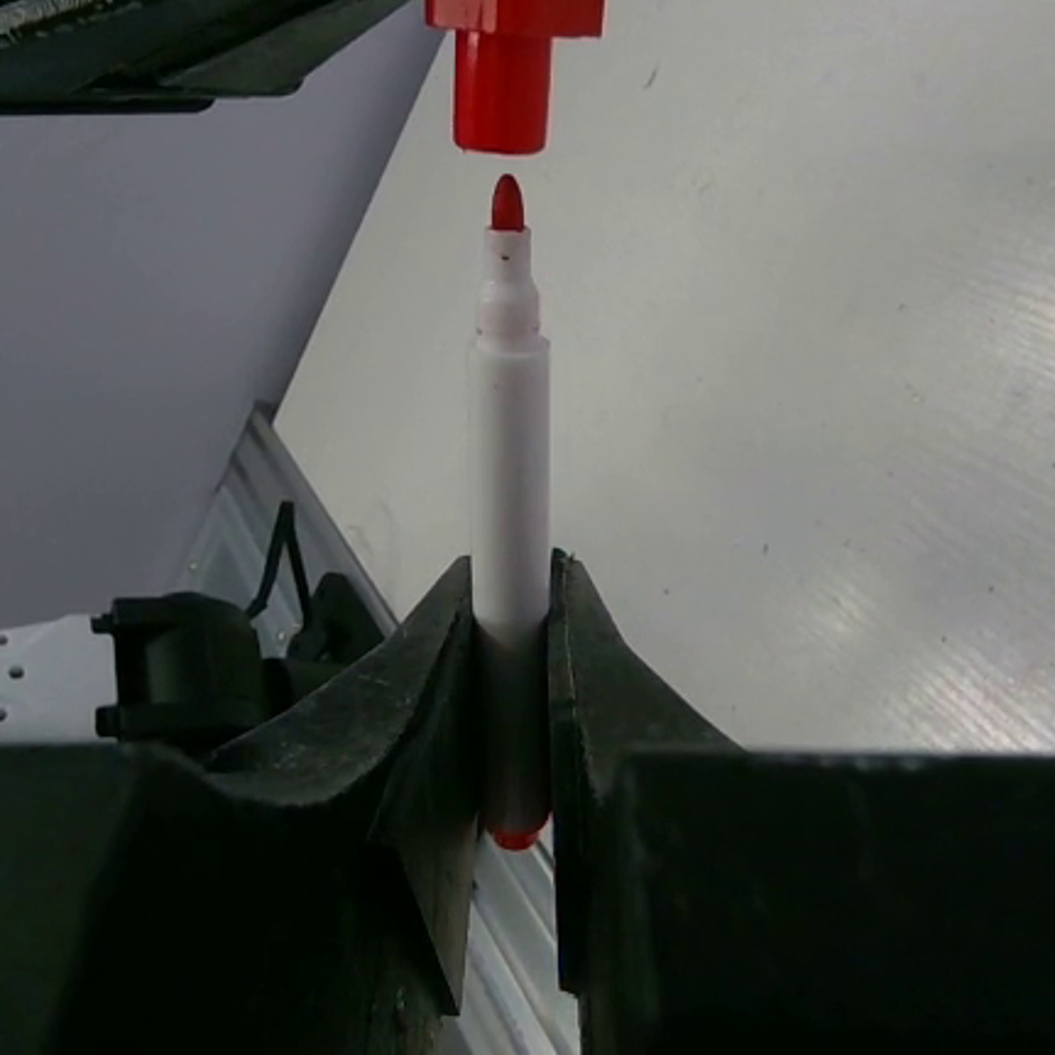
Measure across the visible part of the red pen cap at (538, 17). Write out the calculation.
Physical size ≈ 1.7 cm
Endpoints: (427, 17), (603, 17)
Size in pixels = 603 − 427 = 176 px
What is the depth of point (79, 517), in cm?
69.2
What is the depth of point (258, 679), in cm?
44.7
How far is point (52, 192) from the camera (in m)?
0.582
